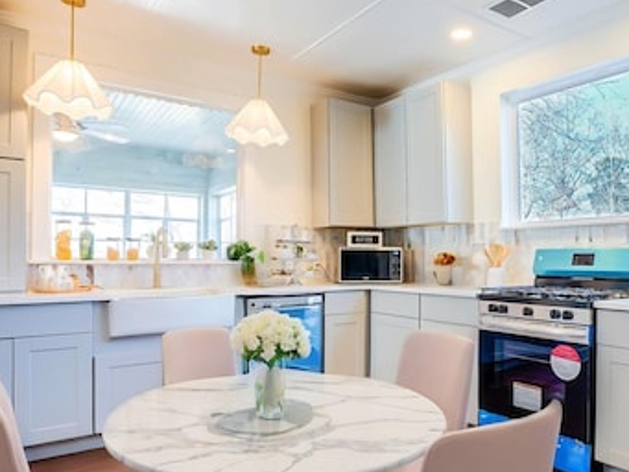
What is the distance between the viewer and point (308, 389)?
166 centimetres

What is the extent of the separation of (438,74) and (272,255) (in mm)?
1948

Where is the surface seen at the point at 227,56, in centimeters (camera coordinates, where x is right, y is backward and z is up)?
(-61, -387, 130)

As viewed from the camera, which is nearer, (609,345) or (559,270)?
(609,345)

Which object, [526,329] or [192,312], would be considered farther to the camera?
[192,312]

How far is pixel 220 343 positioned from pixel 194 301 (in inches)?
43.4

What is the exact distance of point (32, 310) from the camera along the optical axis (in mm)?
2897

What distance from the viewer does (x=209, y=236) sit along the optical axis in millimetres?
4162

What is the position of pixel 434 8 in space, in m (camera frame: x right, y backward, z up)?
(0.71, -2.98, 1.32)

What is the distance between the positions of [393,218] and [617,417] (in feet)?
7.46

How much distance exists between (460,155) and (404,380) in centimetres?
221

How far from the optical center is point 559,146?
3316 millimetres

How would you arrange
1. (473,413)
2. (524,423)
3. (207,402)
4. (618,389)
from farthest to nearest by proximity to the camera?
(473,413) → (618,389) → (207,402) → (524,423)

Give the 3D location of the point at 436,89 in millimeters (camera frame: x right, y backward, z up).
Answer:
(922, -3785, 1088)

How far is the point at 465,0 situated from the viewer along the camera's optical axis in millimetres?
2871

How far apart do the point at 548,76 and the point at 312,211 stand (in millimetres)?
2110

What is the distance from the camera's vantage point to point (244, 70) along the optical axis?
13.5 feet

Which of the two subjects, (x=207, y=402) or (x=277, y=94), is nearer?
(x=207, y=402)

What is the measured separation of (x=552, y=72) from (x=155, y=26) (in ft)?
8.34

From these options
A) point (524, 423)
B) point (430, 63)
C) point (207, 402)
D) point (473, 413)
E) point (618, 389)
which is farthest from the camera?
point (430, 63)

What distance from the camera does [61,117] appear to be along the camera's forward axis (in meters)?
3.52

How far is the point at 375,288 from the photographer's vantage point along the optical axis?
152 inches

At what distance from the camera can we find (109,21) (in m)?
3.37
